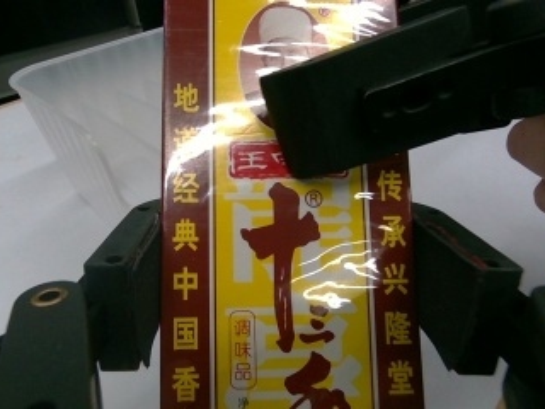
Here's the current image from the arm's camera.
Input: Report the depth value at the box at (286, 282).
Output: About 80 millimetres.
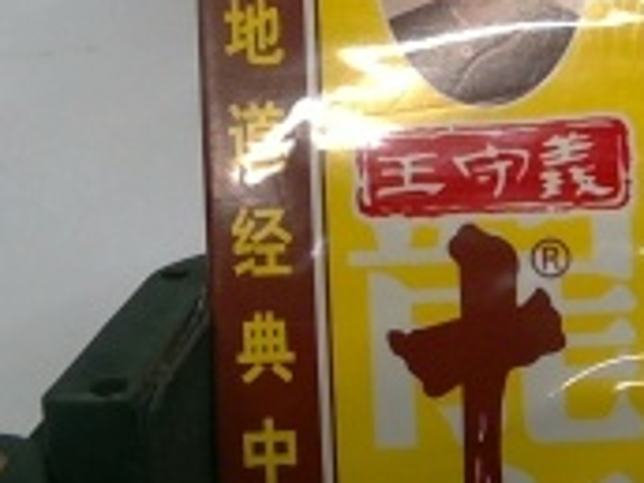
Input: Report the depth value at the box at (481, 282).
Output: About 80 millimetres.
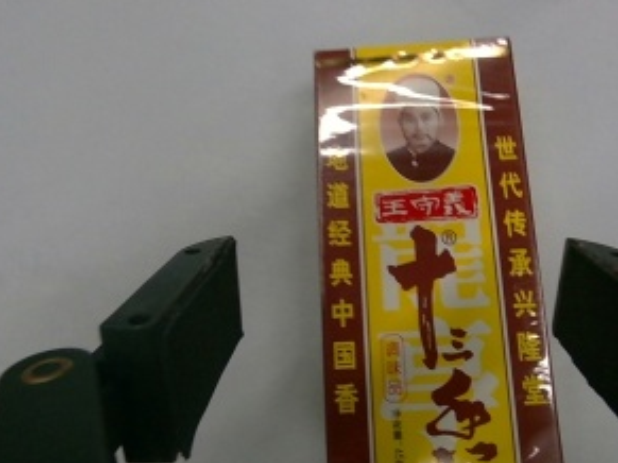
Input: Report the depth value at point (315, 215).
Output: About 157 millimetres.
